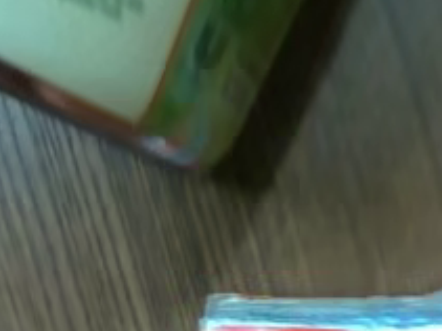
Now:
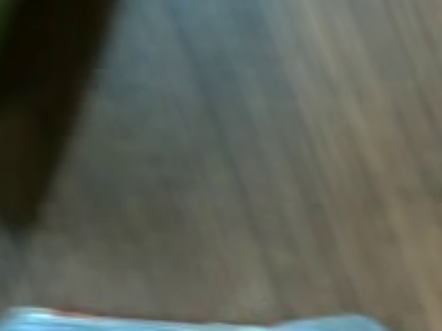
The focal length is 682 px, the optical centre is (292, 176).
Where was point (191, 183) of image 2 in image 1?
[398, 164]
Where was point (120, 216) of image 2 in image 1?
[337, 187]
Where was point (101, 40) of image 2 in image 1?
[332, 38]
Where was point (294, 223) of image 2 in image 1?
out of view
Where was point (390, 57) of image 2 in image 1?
out of view
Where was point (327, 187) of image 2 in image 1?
out of view
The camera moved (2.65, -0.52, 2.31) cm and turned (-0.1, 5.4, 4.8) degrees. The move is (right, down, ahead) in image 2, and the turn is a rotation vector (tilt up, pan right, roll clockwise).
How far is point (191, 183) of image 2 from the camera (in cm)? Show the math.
In image 1: (398, 164)
Lens distortion: small
With the camera's turn undone = (398, 164) rotated by (0.1, -5.4, -4.8) degrees = (332, 157)
Disparity in x = 332 - 191 = 141 px
Pixels from centre = 332 - 292 = 40 px
Depth = (focal length * move right - pixels from centre * move ahead) / disparity = (682 * 2.65 - 40 * 2.31) / 141 = (1807.3 - 92.4) / 141 = 1714.9 / 141 = 12.2 cm
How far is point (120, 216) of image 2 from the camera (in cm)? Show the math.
In image 1: (337, 187)
Lens distortion: small
With the camera's turn undone = (337, 187) rotated by (0.1, -5.4, -4.8) degrees = (273, 185)
Disparity in x = 273 - 120 = 153 px
Pixels from centre = 273 - 292 = -19 px
Depth = (focal length * move right - pixels from centre * move ahead) / disparity = (682 * 2.65 - (-19) * 2.31) / 153 = (1807.3 - (-43.89)) / 153 = 1851.19 / 153 = 12.1 cm
